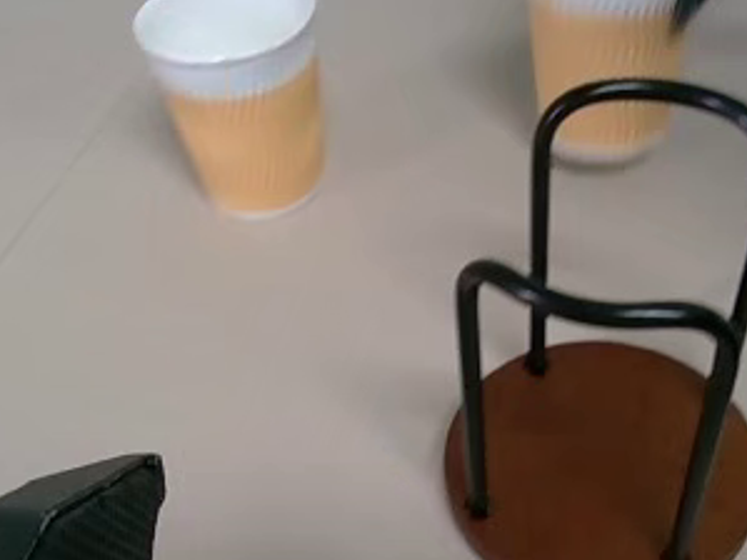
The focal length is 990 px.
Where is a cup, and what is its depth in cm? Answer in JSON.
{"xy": [226, 41], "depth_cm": 40.4}
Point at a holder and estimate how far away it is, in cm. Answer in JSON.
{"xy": [580, 428], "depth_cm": 34.1}
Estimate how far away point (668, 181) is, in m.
0.420
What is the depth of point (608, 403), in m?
0.346
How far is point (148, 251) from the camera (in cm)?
43.3
